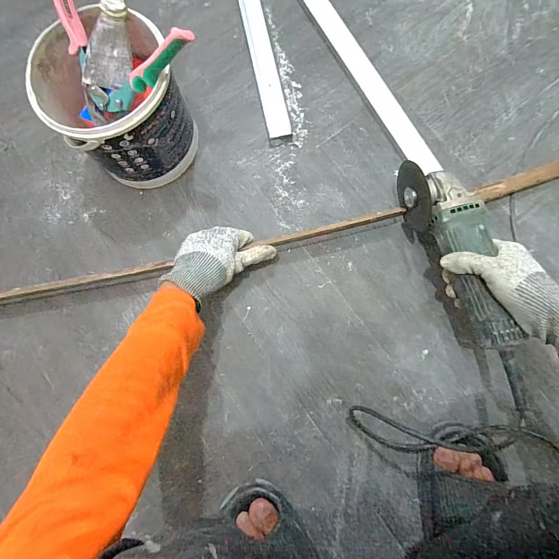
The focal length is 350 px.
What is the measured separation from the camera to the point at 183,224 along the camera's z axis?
0.57 m

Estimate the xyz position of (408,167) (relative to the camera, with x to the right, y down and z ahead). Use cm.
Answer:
(18.6, -16.3, 50.7)

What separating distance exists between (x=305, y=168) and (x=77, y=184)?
39.5cm

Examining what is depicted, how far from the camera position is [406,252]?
582 mm

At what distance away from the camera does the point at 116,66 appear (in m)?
0.43

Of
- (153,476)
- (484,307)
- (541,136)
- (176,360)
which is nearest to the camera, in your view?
(176,360)

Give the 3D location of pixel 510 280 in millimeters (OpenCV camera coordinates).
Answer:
(262, -1, 417)

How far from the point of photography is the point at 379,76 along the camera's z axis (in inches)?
23.24

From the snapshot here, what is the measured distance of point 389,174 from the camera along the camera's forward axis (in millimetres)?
583

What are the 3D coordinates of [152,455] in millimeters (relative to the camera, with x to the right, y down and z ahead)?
(-107, 145, 301)

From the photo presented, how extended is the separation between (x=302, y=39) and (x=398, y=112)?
225mm

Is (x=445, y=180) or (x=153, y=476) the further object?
(x=153, y=476)

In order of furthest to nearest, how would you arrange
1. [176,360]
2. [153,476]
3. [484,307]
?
[153,476] → [484,307] → [176,360]

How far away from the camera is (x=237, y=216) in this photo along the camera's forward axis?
58.1cm

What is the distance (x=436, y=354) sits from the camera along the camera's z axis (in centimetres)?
56.6

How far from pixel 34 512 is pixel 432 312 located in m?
0.54

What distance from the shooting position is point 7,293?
53.6 centimetres

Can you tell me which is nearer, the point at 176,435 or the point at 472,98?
the point at 176,435

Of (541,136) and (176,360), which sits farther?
(541,136)

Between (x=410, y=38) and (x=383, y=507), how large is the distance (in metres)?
0.77

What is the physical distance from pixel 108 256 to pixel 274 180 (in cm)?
30.7

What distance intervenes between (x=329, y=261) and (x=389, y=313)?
4.91 inches

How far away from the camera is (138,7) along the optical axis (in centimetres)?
61.0
